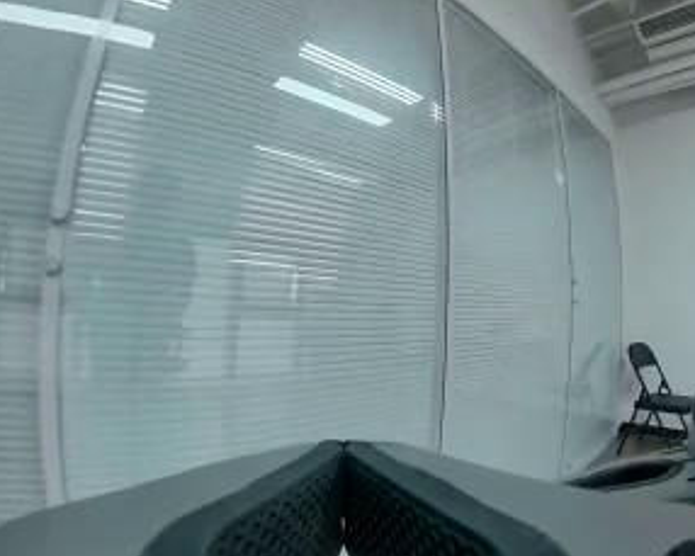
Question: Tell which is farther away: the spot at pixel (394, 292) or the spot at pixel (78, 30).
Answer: the spot at pixel (394, 292)

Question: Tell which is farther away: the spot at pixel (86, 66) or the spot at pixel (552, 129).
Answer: the spot at pixel (552, 129)

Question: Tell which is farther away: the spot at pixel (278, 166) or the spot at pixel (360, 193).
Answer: the spot at pixel (360, 193)

